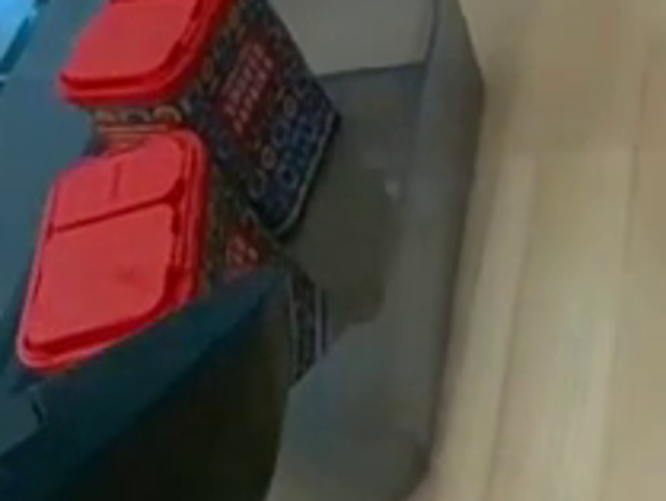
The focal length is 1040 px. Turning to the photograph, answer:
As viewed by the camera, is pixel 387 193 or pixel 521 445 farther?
pixel 387 193

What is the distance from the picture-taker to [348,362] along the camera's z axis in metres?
0.248

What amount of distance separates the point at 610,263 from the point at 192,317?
238 mm

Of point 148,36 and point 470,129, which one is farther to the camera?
point 470,129

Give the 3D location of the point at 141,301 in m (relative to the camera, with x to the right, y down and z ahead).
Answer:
(-0.045, 0.012, 0.263)

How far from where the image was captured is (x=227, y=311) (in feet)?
0.317

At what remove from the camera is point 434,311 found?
310 mm

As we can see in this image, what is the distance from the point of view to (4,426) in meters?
0.076

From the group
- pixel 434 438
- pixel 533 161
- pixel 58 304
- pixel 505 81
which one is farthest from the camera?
pixel 505 81

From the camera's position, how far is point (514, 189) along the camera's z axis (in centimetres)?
34.4

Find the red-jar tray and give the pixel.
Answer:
(361, 196)

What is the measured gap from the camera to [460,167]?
1.115 ft

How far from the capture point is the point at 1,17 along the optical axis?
90.63 inches

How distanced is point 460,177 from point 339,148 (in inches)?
2.53

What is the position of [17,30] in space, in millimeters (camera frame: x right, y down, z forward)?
(-647, -464, 2243)

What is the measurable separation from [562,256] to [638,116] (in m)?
0.059

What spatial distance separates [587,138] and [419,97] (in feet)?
0.242

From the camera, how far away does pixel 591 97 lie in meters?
0.351
